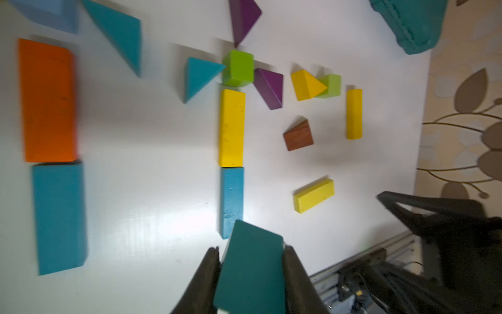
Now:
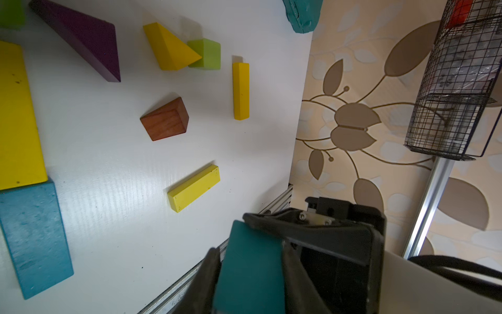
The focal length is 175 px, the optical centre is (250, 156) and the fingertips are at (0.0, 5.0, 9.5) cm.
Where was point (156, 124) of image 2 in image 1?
[293, 138]
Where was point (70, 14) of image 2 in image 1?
[268, 72]
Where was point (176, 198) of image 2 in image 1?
[300, 200]
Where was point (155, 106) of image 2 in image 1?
[292, 126]
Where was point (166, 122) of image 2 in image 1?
[300, 136]
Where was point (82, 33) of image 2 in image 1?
[271, 81]
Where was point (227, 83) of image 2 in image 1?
[342, 107]
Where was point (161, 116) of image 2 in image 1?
[297, 132]
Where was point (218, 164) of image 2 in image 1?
[332, 178]
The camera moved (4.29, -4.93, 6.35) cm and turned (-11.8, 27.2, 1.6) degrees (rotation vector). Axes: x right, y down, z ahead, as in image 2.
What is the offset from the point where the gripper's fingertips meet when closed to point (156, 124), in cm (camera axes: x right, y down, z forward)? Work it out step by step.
Match in image 1: (293, 138)
Lens distortion: small
With the camera's turn undone = (293, 138) rotated by (11.8, -27.2, -1.6) degrees = (207, 100)
Parallax in x = 207 − 156 = 51 px
Pixels from centre = 207 − 250 = -43 px
Depth = (focal length × move right − pixels from centre × move ahead) ÷ parallax = (175 × 4.29 − (-43) × 6.35) ÷ 51 = (750.75 − (-273.05)) ÷ 51 = 1023.8 ÷ 51 = 20.1 cm
Right of the camera ≈ -10.8 cm
Down from the camera ≈ -3.4 cm
Offset = (right, down, depth) − fingertips = (-10.8, -3.4, 20.1) − (0.0, 5.0, 9.5) = (-10.8, -8.4, 10.6) cm
Is that point where the fingertips would close? no
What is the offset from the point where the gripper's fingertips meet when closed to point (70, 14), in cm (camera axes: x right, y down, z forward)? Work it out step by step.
Match in image 1: (268, 72)
Lens distortion: small
With the camera's turn undone = (268, 72) rotated by (11.8, -27.2, -1.6) degrees = (174, 13)
Parallax in x = 174 − 70 = 104 px
Pixels from centre = 174 − 250 = -76 px
Depth = (focal length × move right − pixels from centre × move ahead) ÷ parallax = (175 × 4.29 − (-76) × 6.35) ÷ 104 = (750.75 − (-482.6)) ÷ 104 = 1233.35 ÷ 104 = 11.9 cm
Right of the camera ≈ -12.2 cm
Down from the camera ≈ -9.0 cm
Offset = (right, down, depth) − fingertips = (-12.2, -9.0, 11.9) − (0.0, 5.0, 9.5) = (-12.2, -14.0, 2.4) cm
Is that point where the fingertips would close? no
